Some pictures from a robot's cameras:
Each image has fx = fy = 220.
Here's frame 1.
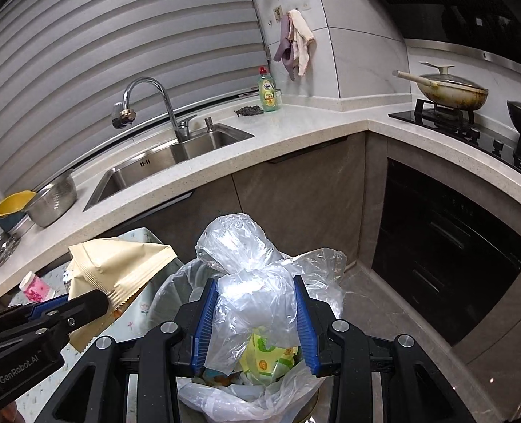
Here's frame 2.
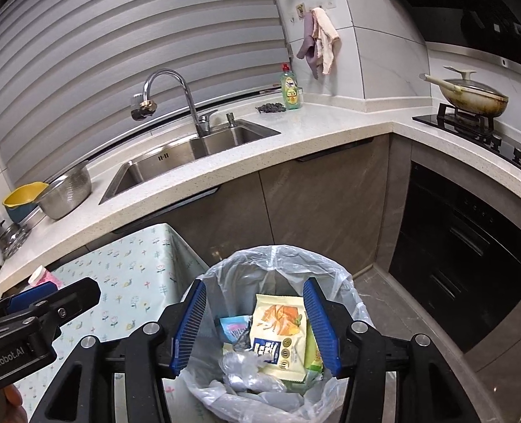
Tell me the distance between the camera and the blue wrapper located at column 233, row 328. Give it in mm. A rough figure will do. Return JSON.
{"value_mm": 349}
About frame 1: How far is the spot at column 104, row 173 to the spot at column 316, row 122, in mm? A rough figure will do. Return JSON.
{"value_mm": 893}
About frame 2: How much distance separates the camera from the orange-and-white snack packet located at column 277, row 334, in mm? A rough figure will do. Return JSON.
{"value_mm": 309}
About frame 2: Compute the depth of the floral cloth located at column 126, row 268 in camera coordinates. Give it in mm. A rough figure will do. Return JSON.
{"value_mm": 375}
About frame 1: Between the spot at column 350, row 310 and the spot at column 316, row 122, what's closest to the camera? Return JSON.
{"value": "spot at column 316, row 122"}
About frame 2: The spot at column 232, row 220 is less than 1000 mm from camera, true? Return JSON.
{"value": true}
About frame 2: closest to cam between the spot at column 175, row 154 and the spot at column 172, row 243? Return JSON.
{"value": "spot at column 172, row 243"}
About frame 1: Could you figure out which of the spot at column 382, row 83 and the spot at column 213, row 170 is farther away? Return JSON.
{"value": "spot at column 382, row 83"}
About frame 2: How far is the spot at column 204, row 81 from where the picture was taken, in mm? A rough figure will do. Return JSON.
{"value_mm": 916}
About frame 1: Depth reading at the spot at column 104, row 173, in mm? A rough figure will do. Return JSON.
{"value_mm": 823}
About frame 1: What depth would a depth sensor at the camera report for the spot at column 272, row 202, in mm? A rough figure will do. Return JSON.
{"value_mm": 677}
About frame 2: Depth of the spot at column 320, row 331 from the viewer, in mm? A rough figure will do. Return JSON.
{"value_mm": 85}
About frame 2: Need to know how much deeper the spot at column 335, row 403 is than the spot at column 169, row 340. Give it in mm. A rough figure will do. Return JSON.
{"value_mm": 79}
